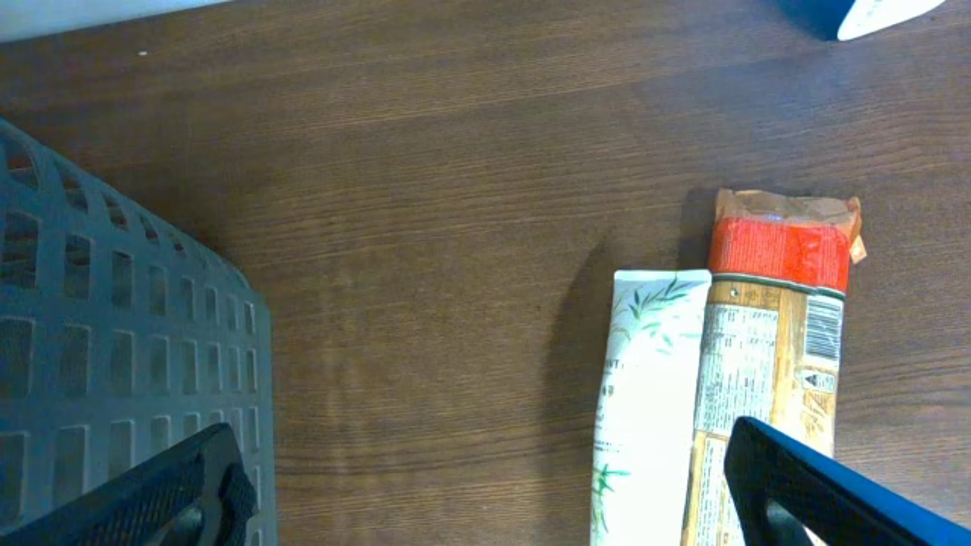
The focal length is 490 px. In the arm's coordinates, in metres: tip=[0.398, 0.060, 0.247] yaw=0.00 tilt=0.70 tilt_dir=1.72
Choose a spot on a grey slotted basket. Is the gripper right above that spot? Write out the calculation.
Grey slotted basket: pixel (137, 364)
Where the gripper would land: (528, 409)
Error right in the picture ≈ -0.164 m
Error up in the picture ≈ 0.020 m
Picture right, in the arm's axes = (cos(yaw), sin(yaw)) = (cos(0.00), sin(0.00)) = (1.000, 0.000)
Picture up, in the arm's axes = (-sin(yaw), cos(yaw)) = (0.000, 1.000)
Move = error right × picture right + error up × picture up = -0.164 × (1.000, 0.000) + 0.020 × (0.000, 1.000) = (-0.164, 0.020) m
New position = tip + move = (0.398, 0.060) + (-0.164, 0.020) = (0.234, 0.080) m
Distance to move = √((-0.164)² + 0.020²) = 0.165 m
Lined up (within 0.02 m)? 0.165 ≥ 0.02, so no
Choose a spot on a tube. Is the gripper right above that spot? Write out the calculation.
Tube: pixel (645, 408)
Where the gripper would land: (528, 409)
Error right in the picture ≈ 0.071 m
Error up in the picture ≈ 0.002 m
Picture right, in the arm's axes = (cos(yaw), sin(yaw)) = (cos(0.00), sin(0.00)) = (1.000, 0.000)
Picture up, in the arm's axes = (-sin(yaw), cos(yaw)) = (0.000, 1.000)
Move = error right × picture right + error up × picture up = 0.071 × (1.000, 0.000) + 0.002 × (0.000, 1.000) = (0.071, 0.002) m
New position = tip + move = (0.398, 0.060) + (0.071, 0.002) = (0.469, 0.062) m
Distance to move = √(0.071² + 0.002²) = 0.071 m
Lined up (within 0.02 m)? 0.071 ≥ 0.02, so no
